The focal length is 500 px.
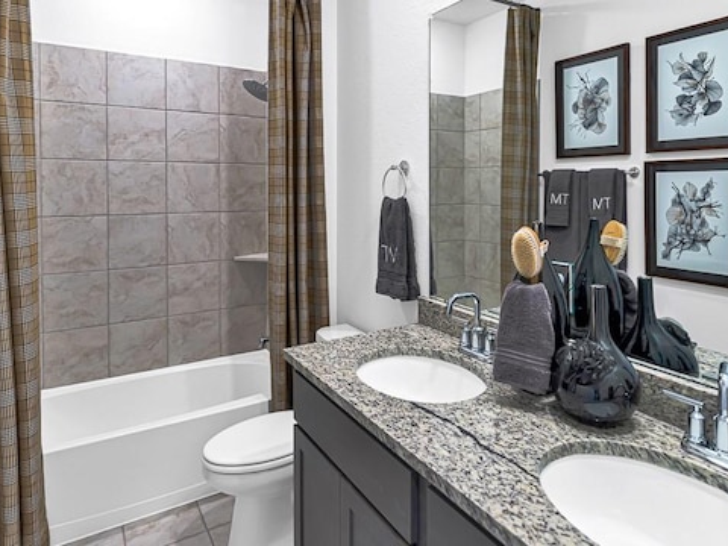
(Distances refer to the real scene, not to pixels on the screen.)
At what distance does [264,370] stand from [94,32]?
185 centimetres

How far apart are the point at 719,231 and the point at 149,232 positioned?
2.45 metres

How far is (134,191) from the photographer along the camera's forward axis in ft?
8.44

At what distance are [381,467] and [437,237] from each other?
1.01 metres

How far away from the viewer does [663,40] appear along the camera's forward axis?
1033mm

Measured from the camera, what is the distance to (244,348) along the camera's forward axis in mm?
2934

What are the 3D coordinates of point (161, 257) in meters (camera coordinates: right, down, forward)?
(-1.06, -0.08, 2.66)

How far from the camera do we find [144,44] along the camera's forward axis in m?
2.52

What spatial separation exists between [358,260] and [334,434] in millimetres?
1239

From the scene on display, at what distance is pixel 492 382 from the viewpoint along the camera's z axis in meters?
1.26

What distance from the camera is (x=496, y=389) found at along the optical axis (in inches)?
47.8

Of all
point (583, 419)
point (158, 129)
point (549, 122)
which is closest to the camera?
point (583, 419)

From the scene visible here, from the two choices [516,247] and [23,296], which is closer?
[516,247]

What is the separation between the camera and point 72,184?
243 centimetres

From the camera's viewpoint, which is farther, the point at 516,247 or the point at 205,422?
the point at 205,422

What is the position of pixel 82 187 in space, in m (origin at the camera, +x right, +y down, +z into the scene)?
(-1.35, -0.41, 2.45)

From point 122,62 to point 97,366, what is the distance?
150cm

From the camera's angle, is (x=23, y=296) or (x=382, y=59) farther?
(x=382, y=59)

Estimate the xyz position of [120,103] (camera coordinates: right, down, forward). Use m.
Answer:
(-1.19, -0.83, 2.50)

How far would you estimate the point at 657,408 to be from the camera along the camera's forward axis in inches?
40.1

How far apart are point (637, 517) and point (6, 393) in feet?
5.93

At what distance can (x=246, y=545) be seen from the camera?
1782 mm

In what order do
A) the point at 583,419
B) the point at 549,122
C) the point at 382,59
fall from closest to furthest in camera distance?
the point at 583,419
the point at 549,122
the point at 382,59
